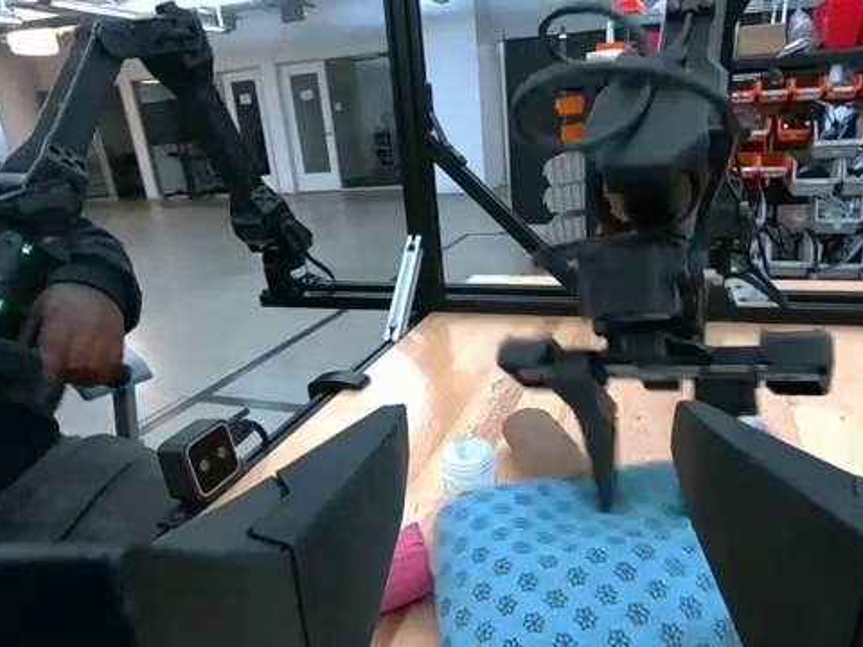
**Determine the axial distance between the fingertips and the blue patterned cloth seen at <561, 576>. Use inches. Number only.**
4.6

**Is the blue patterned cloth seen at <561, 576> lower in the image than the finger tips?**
yes

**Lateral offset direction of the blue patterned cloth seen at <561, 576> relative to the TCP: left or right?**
right

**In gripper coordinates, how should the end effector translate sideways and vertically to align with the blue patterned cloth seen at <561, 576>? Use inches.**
1.0 right, then 5.8 down

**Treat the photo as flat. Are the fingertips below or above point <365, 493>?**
above

